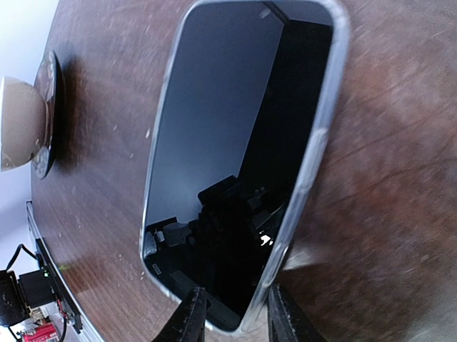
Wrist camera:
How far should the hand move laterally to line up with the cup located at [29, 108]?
It comes to 0.223 meters left.
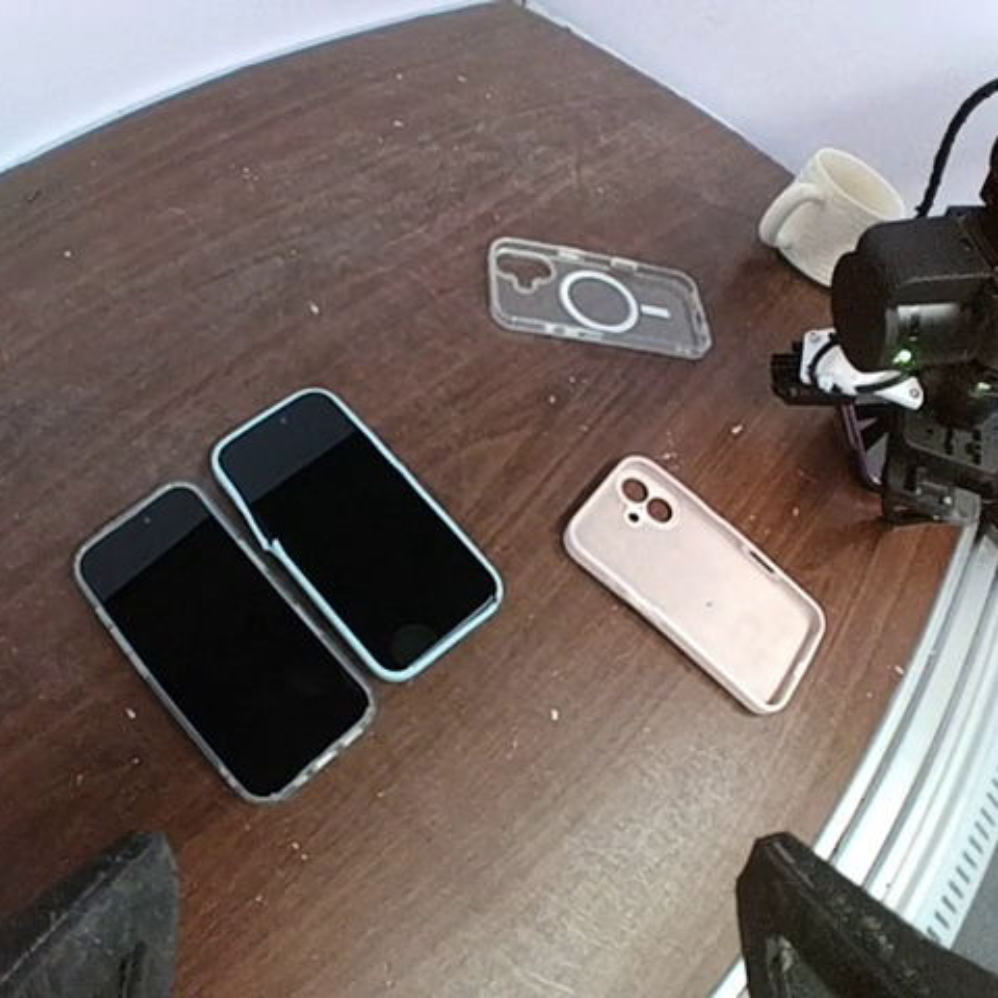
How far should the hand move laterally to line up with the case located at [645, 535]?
It comes to 0.100 meters right.
